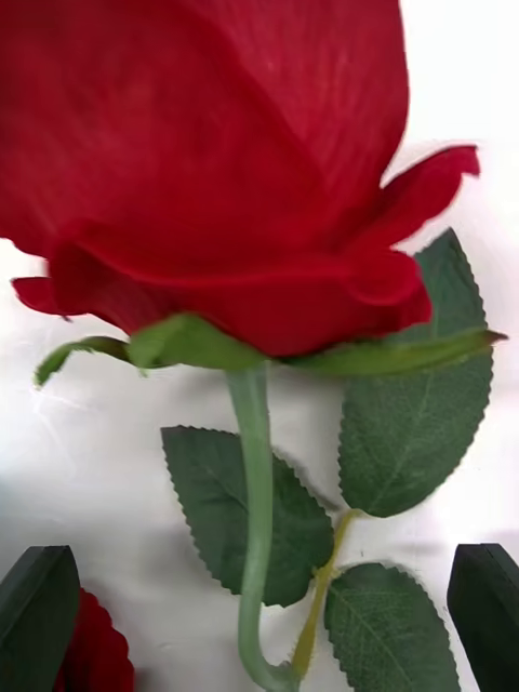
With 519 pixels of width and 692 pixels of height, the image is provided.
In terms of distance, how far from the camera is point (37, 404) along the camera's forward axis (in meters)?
0.129

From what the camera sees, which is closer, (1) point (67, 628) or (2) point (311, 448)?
(1) point (67, 628)

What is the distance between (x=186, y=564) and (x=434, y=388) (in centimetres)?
8.6

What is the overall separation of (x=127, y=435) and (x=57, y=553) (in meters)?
0.038

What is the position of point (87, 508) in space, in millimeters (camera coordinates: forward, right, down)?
(128, -50, 49)

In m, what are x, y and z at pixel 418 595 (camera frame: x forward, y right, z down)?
(0.113, 0.044, 0.067)

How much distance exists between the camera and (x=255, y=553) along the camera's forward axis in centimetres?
11.3

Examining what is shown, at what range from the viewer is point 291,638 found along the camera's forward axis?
120mm

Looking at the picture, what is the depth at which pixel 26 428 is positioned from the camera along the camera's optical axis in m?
0.130

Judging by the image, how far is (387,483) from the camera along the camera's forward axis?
0.108 m

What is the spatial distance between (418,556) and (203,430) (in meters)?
0.067

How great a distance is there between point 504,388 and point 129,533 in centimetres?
11.2

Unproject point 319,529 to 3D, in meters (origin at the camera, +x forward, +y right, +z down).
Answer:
(0.116, 0.018, 0.050)

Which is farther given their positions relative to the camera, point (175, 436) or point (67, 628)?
point (175, 436)

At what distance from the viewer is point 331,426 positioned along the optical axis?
0.115m

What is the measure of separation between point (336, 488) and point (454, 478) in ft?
0.101

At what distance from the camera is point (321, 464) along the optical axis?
0.116 m

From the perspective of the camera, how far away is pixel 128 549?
0.126 m

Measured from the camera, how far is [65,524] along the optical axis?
0.424ft

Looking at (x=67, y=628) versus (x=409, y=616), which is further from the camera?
(x=409, y=616)

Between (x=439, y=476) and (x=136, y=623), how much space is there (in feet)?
0.324
